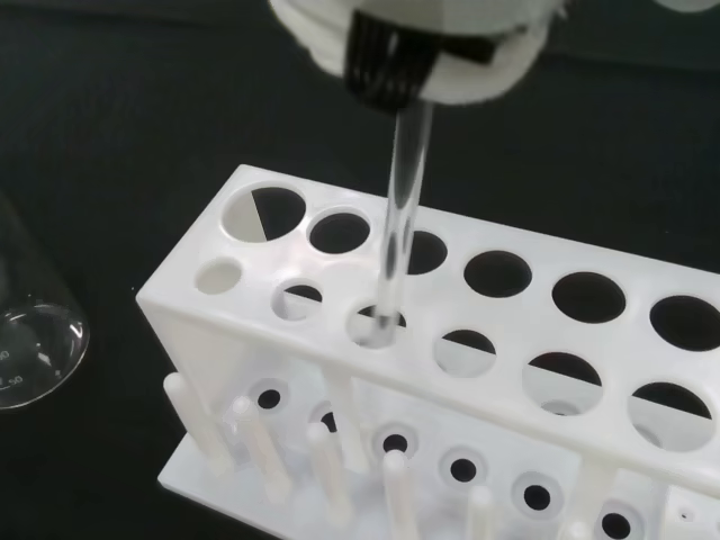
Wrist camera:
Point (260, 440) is 5 centimeters above the table.
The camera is 26 centimeters above the table.
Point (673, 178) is 0 centimeters above the table.
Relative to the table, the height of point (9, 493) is 0 centimeters.
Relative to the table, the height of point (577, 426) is 9 centimeters.
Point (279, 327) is 9 centimeters above the table.
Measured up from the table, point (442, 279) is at 9 centimeters.
